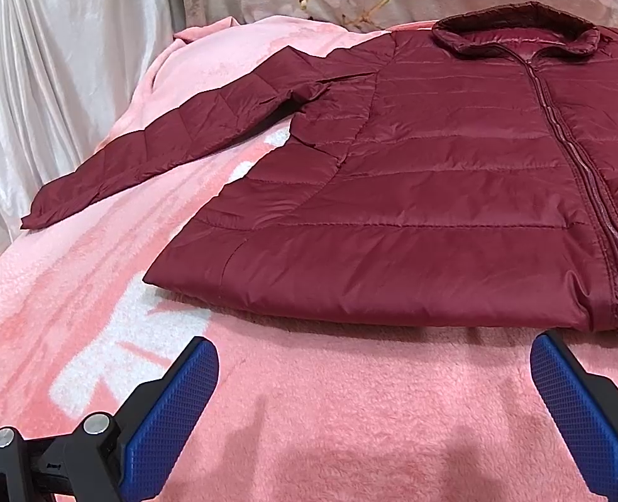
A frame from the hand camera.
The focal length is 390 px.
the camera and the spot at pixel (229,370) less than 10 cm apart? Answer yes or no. No.
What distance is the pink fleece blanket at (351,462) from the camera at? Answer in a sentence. The range from the camera to the pink fleece blanket at (351,462) is 13.5 cm.
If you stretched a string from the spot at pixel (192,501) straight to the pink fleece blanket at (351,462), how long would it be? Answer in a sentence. Going straight from the spot at pixel (192,501) to the pink fleece blanket at (351,462) covers 7.1 cm.
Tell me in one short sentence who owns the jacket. I can't tell from the photo who owns the jacket.
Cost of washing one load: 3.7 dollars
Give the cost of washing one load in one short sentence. Washing one load costs 3.7 dollars.
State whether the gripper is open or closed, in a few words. It is open.
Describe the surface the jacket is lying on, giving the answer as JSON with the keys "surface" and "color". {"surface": "soft, fuzzy blanket", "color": "pink with white patches"}
